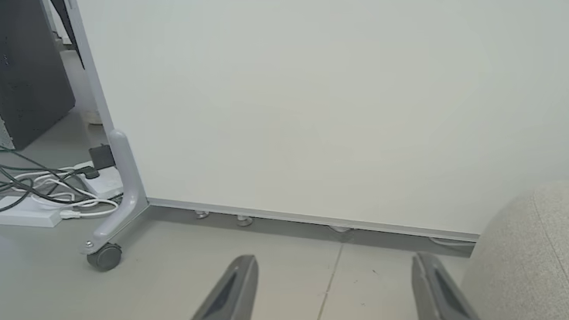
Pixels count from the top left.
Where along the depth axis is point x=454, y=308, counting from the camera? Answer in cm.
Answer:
Approximately 7.7 cm.
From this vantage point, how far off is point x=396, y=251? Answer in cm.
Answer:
It's 83.6 cm away.
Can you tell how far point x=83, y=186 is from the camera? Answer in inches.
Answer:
45.5 in, roughly.
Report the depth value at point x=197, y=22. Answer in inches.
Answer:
Roughly 28.7 in from the viewpoint.
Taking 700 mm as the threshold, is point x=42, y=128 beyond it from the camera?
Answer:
yes
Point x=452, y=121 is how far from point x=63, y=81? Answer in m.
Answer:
About 1.747 m, straight-line.
